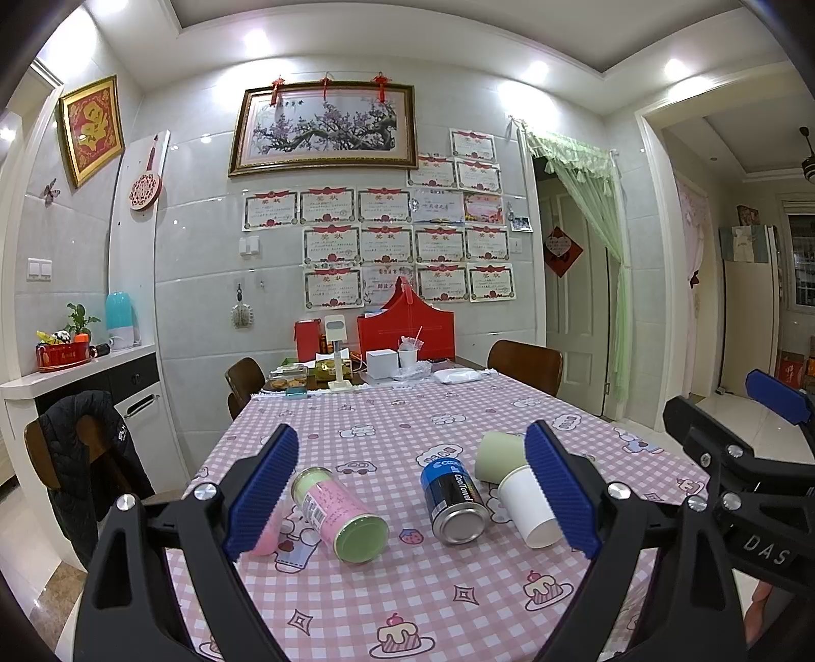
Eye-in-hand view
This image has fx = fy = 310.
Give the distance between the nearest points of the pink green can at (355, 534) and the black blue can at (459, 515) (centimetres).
Around 4.7 cm
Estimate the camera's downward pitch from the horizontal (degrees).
Around 6°
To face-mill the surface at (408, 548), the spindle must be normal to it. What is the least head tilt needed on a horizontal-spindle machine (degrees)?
Around 90°
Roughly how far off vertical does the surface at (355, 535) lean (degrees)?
Around 7°
